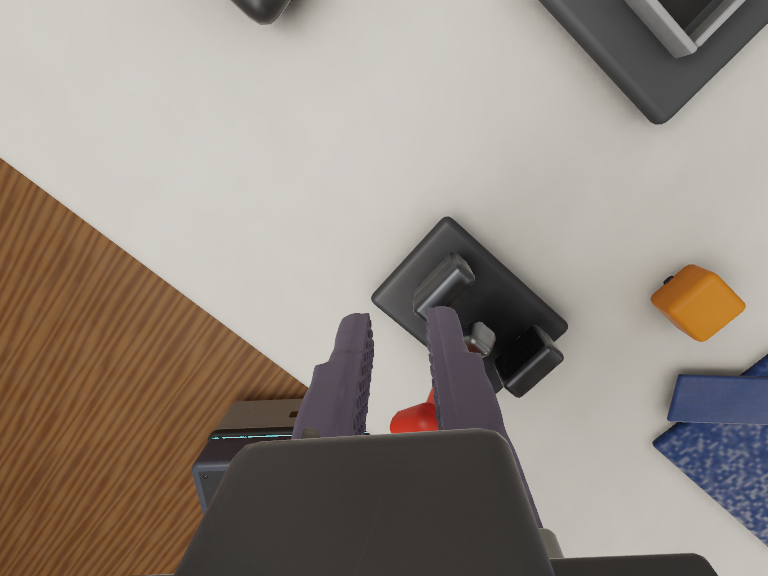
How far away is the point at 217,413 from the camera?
114.1 centimetres

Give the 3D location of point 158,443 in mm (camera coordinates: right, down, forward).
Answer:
(-613, 423, 1179)

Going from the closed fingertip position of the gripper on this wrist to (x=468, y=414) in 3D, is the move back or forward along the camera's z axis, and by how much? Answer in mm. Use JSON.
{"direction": "back", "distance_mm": 67}

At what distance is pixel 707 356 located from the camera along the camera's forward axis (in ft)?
0.789

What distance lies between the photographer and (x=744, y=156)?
0.207 metres

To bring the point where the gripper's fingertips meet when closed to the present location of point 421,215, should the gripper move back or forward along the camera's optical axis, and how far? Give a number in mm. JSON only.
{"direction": "forward", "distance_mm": 54}

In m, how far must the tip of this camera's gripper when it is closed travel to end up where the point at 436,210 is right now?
0.079

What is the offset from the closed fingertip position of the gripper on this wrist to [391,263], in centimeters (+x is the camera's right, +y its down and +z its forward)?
(-0.2, -2.9, 6.2)

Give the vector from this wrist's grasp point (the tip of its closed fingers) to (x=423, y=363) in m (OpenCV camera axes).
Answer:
(0.017, 0.027, 0.080)

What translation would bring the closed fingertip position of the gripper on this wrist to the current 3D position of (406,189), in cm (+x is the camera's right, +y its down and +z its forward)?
(0.5, -6.6, 5.0)

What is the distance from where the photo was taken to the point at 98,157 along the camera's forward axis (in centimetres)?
21.8

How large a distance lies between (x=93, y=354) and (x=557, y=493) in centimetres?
118.2

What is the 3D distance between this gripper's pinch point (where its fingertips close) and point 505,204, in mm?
95

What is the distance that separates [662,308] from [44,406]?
1.434 meters

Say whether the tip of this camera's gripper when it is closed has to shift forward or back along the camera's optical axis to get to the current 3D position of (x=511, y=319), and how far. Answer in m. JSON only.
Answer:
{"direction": "forward", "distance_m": 0.057}

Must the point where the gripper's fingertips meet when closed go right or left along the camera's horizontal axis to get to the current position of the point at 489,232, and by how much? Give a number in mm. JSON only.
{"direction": "right", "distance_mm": 48}

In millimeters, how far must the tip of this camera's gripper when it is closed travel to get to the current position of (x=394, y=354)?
82

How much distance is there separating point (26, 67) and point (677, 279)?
33.4cm

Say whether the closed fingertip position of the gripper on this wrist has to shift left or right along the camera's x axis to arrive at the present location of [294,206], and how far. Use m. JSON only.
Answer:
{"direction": "left", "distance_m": 0.052}

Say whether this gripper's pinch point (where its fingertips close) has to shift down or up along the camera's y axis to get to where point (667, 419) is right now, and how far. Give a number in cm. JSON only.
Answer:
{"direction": "down", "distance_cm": 5.8}
